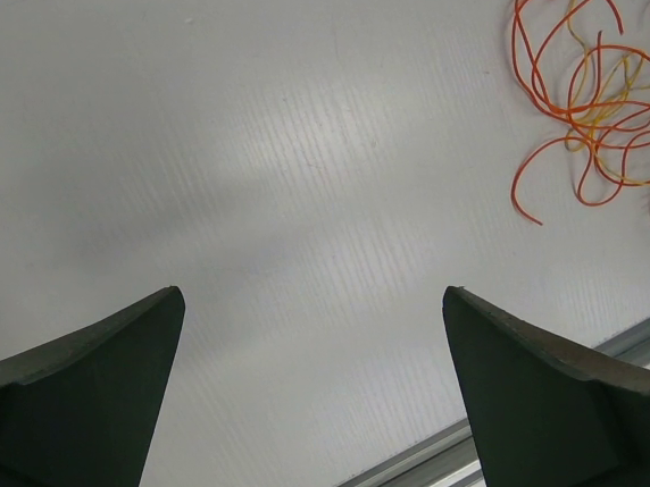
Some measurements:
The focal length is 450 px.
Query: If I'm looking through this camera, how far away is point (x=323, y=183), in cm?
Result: 26.0
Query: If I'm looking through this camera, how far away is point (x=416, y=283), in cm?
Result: 29.1
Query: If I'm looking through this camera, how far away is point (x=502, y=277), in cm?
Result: 30.9
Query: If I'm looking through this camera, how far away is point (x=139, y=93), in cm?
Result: 22.4
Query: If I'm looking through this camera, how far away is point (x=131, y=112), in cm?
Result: 22.5
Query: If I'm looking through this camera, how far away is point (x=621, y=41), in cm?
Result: 29.6
